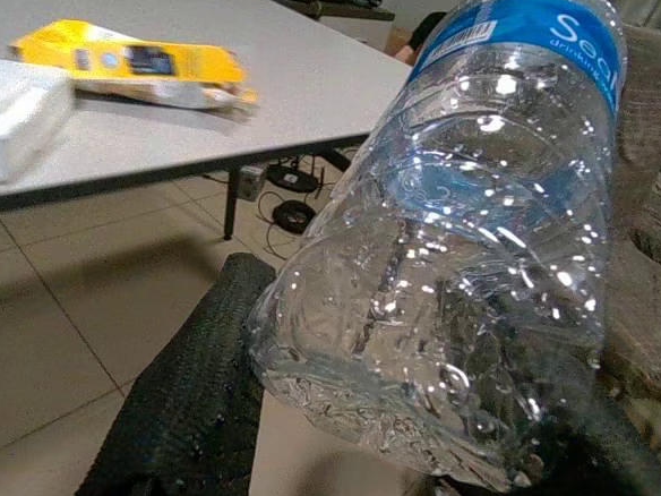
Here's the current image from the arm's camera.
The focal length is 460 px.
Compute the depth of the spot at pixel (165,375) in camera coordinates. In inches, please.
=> 2.6 inches.
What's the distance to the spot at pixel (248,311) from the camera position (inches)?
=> 3.1 inches.
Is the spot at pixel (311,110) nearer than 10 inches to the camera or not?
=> No.
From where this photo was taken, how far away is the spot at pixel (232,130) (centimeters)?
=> 42.9 centimeters.
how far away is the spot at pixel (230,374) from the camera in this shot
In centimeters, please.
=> 6.8 centimeters.
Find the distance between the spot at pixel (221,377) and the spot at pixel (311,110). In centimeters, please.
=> 50.5 centimeters.
